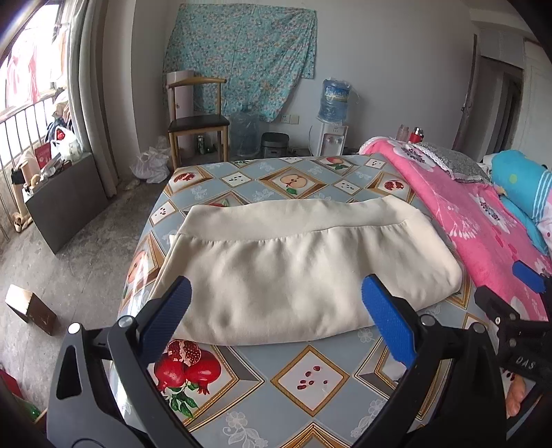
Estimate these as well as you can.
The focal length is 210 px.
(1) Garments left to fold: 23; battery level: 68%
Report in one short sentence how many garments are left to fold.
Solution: There are 23 garments left to fold.
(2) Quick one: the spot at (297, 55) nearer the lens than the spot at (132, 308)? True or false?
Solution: False.
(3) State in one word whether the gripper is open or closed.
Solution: Open
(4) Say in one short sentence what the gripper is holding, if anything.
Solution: The gripper isn't holding anything.
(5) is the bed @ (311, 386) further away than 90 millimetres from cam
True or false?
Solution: True.
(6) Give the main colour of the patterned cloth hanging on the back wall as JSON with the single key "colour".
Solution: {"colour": "teal"}
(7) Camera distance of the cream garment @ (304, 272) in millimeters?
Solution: 288
